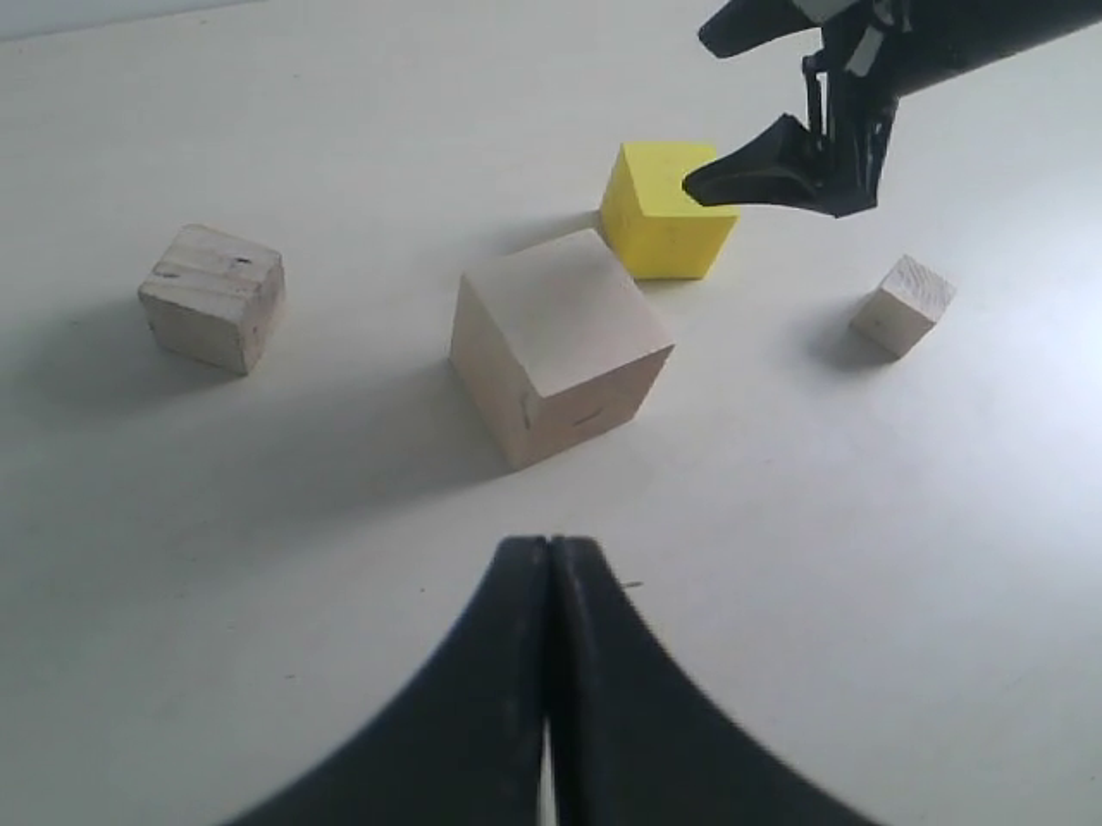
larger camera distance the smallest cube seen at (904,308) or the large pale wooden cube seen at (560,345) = The smallest cube
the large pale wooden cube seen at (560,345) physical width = 10.6 centimeters
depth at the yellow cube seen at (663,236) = 49.9 centimeters
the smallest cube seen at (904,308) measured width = 5.3 centimeters
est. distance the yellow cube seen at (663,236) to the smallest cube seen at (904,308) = 15.3 centimeters
